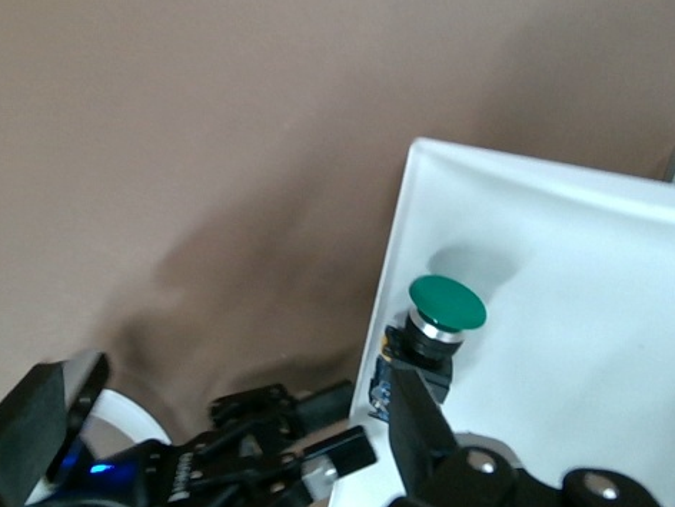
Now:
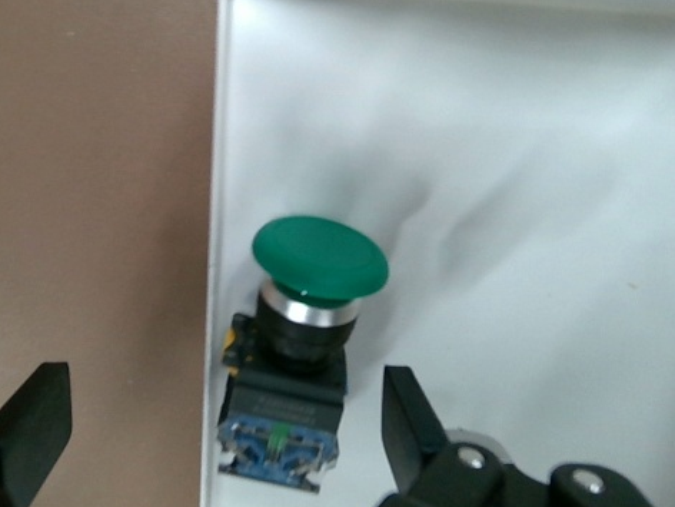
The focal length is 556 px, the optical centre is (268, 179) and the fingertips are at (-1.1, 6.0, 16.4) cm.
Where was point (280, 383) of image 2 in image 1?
[413, 369]
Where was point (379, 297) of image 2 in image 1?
[478, 330]
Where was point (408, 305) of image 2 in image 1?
[494, 336]
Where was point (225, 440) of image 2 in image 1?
[374, 396]
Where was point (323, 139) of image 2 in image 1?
[460, 236]
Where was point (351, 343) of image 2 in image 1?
[457, 353]
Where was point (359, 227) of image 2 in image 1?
[472, 287]
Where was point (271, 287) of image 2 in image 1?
[415, 313]
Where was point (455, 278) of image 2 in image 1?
[527, 326]
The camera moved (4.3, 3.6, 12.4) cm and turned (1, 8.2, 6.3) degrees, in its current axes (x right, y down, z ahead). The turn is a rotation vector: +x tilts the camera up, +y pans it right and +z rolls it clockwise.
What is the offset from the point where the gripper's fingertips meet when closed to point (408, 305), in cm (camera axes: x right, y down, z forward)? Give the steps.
Same point in image 1: (494, 336)
Lens distortion: small, but the shift is too small to rely on once the turn is undone
Depth by eye ≈ 18.8 cm
Right of the camera = (x - centre x) × depth / focal length = (408 - 268) × 18.8 / 556 = 4.7 cm
Down from the camera = (y - centre y) × depth / focal length = (305 - 179) × 18.8 / 556 = 4.3 cm
From the fingertips = (right, down, depth) - fingertips = (4.7, 4.3, 18.8) - (-1.1, 6.0, 16.4) = (5.8, -1.7, 2.4) cm
Between the fingers? no
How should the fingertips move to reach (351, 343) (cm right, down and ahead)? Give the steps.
Same point in image 1: (457, 353)
Lens distortion: small, but the shift is too small to rely on once the turn is undone
Depth by eye ≈ 19.1 cm
Right of the camera = (x - centre x) × depth / focal length = (351 - 268) × 19.1 / 556 = 2.9 cm
Down from the camera = (y - centre y) × depth / focal length = (343 - 179) × 19.1 / 556 = 5.6 cm
From the fingertips = (right, down, depth) - fingertips = (2.9, 5.6, 19.1) - (-1.1, 6.0, 16.4) = (4.0, -0.4, 2.7) cm
Between the fingers? no
